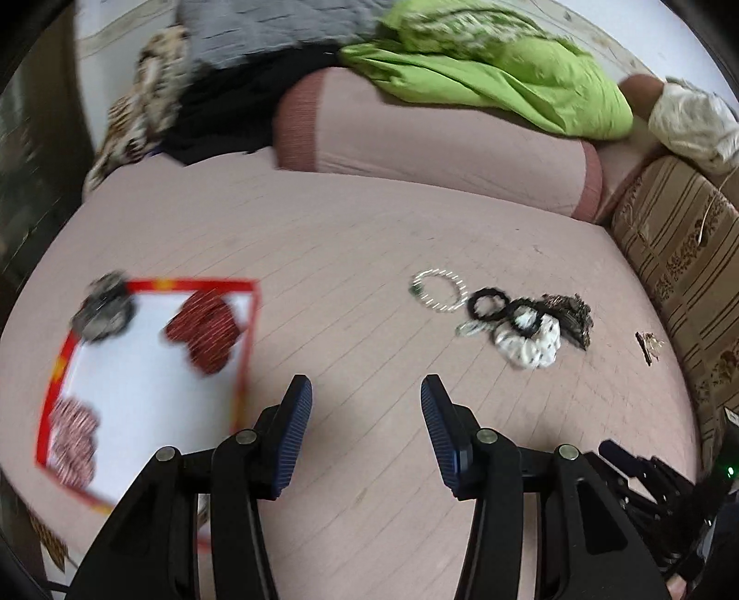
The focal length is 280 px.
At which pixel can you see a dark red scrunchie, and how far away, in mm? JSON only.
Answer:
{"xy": [206, 330], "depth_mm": 235}

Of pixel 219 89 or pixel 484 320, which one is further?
pixel 219 89

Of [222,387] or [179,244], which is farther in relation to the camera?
[179,244]

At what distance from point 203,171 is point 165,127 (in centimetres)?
26.6

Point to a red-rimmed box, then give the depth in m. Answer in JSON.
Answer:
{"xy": [250, 333], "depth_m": 0.263}

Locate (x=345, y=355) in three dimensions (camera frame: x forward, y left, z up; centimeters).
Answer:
(28.0, 2.3, -4.7)

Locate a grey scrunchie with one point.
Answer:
(104,307)

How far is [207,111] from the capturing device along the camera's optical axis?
447 millimetres

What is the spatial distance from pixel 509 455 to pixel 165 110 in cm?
85.3

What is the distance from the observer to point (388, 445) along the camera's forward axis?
23.0 centimetres

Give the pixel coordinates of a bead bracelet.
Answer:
(439, 292)

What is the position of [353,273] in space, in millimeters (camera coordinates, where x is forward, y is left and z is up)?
(347, 18, 43)

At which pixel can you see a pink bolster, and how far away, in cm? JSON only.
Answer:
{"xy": [416, 139], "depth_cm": 47.6}

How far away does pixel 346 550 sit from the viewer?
165mm

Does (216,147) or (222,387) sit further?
(216,147)

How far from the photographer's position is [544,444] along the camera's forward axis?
234mm

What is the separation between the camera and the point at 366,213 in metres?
0.43

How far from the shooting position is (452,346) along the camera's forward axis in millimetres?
301

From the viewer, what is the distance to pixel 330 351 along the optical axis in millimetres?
281

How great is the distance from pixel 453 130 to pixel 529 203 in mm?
245

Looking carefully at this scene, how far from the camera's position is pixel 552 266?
1.331 feet

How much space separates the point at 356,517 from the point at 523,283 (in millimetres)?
369

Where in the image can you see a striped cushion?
(679, 259)
